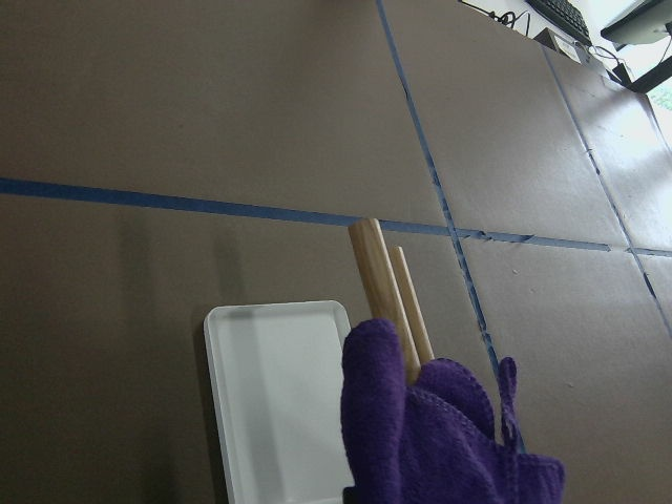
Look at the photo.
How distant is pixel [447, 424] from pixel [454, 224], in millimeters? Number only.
342
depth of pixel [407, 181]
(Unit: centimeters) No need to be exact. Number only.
48
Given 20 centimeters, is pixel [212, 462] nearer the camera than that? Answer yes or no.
No
